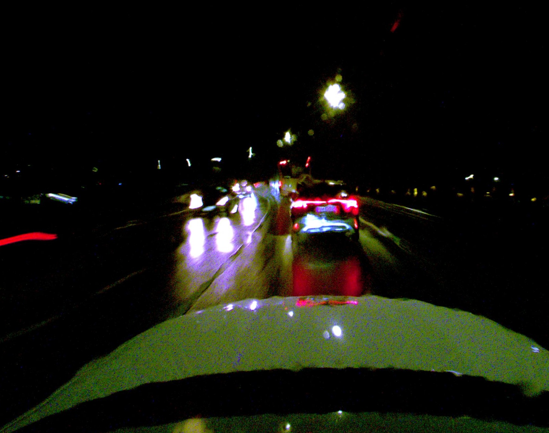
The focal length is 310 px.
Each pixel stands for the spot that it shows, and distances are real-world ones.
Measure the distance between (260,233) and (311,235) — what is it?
106 inches

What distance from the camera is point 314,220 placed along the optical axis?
22.7ft

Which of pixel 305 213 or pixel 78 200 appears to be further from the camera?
pixel 78 200

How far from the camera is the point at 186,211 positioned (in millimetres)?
17821

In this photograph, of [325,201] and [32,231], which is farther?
[325,201]

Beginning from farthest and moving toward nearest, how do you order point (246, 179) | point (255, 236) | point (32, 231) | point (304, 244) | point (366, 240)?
point (246, 179), point (255, 236), point (366, 240), point (304, 244), point (32, 231)

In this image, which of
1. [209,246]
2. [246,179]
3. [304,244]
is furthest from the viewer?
[246,179]

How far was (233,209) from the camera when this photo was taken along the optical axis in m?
16.6

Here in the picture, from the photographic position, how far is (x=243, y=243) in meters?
8.03

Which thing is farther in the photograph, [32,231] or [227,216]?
[227,216]

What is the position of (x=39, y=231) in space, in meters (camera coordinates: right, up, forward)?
(-3.40, -0.18, 5.20)

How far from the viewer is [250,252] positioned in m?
7.00

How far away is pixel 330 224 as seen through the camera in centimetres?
683

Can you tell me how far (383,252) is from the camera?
6.52 m

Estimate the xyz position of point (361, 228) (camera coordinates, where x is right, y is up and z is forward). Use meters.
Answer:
(1.93, -0.27, 6.86)

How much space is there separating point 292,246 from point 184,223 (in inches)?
270

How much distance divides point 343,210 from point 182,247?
387 cm

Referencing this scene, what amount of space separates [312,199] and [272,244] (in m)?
1.49

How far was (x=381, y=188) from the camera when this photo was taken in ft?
68.6

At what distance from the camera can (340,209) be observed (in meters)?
6.87

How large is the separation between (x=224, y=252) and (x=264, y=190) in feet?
167

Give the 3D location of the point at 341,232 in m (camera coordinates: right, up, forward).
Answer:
(1.47, -0.37, 6.84)

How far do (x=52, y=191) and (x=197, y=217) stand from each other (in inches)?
215
